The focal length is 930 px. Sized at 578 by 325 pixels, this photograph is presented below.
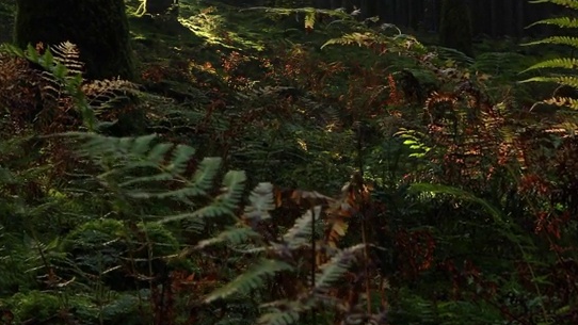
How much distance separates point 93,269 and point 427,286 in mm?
1400

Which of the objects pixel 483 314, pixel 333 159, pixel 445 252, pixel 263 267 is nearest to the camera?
pixel 263 267

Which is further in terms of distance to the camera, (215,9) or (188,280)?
(215,9)

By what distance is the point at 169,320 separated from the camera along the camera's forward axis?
2.68 meters

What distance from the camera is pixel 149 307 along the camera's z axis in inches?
129

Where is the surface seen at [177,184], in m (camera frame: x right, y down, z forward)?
(-0.50, 0.10, 4.18)

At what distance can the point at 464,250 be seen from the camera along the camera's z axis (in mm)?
4535

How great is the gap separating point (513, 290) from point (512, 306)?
302 mm

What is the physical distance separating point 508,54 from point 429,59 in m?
2.20

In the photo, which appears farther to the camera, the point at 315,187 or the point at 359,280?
the point at 315,187

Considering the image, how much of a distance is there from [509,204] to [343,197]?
3.10m

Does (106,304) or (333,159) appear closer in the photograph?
(106,304)

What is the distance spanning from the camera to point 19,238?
4334mm

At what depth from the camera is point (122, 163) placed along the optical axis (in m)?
2.38

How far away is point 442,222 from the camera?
4772 mm

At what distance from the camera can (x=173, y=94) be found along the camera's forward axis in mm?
7615

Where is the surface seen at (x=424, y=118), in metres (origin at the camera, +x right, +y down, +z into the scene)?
(0.75, -0.24, 5.15)

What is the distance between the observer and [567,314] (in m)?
3.21

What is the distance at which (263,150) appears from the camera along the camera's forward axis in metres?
5.25

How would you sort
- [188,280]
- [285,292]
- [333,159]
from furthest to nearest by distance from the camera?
[333,159]
[285,292]
[188,280]

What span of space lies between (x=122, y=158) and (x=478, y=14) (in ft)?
75.6

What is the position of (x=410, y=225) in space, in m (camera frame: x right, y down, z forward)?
(0.60, 0.31, 4.70)

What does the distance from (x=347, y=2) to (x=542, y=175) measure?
46065 millimetres
